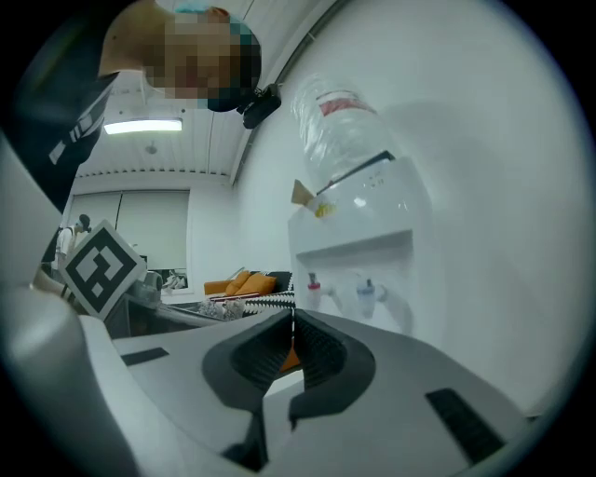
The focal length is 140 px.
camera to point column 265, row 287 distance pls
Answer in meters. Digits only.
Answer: 0.920
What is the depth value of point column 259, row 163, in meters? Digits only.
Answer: 1.607
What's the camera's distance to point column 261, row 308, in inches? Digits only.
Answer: 21.3
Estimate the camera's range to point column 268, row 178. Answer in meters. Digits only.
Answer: 1.341
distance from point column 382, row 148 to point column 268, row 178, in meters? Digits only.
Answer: 1.284
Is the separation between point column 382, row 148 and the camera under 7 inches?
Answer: nope
